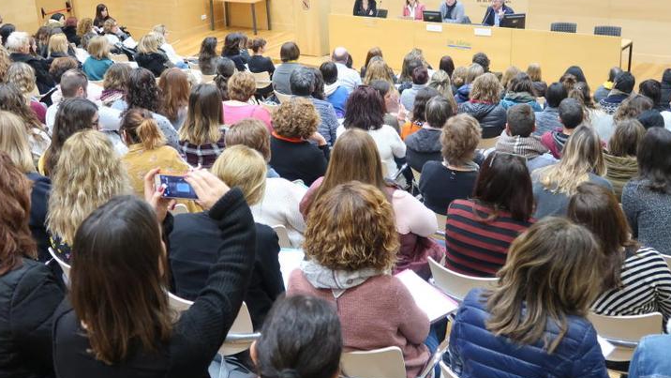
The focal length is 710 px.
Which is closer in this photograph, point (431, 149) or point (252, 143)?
point (252, 143)

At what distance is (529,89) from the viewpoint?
708 cm

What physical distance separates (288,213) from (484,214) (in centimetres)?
108

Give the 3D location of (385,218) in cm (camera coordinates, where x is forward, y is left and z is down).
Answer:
(259, -18, 11)

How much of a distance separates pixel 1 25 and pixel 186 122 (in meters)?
7.05

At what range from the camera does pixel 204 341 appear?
1.80 metres

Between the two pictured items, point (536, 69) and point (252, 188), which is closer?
point (252, 188)

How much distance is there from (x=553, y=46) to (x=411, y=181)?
17.9 feet

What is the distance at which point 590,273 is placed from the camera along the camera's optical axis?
7.16ft

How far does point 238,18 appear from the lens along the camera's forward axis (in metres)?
15.1

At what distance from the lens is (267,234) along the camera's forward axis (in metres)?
2.82

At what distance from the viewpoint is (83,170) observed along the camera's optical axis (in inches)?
121

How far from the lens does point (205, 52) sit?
28.0 ft

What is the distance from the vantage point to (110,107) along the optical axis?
5750 millimetres

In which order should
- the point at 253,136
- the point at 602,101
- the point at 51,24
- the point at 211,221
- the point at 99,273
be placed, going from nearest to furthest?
1. the point at 99,273
2. the point at 211,221
3. the point at 253,136
4. the point at 602,101
5. the point at 51,24

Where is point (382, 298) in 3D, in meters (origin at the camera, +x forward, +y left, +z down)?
(2.53, -0.17, 0.39)

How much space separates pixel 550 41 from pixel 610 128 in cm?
418

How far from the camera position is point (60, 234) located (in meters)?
3.06

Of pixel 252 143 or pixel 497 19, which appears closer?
pixel 252 143

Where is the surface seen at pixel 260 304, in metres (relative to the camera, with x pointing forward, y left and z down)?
(2.94, 0.31, 0.48)

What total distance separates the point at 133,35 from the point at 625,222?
13.3 meters

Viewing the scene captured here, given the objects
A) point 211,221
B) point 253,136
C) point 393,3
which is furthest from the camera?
point 393,3

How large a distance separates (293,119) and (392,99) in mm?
2093
